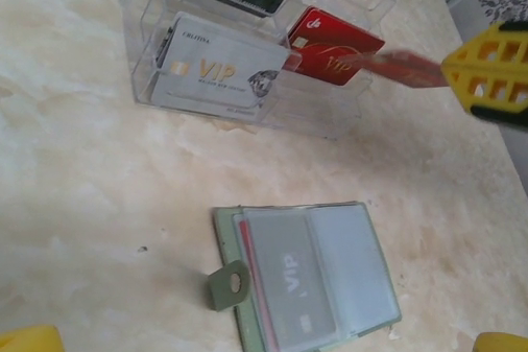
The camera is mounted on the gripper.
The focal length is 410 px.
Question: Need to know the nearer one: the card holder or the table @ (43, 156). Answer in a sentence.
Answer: Of the card holder and the table, the one in front from the camera's view is the table.

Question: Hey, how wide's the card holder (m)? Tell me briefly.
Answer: Edge to edge, the card holder spans 0.102 meters.

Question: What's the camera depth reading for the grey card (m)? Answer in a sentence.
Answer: The camera is separated from the grey card by 0.275 meters.

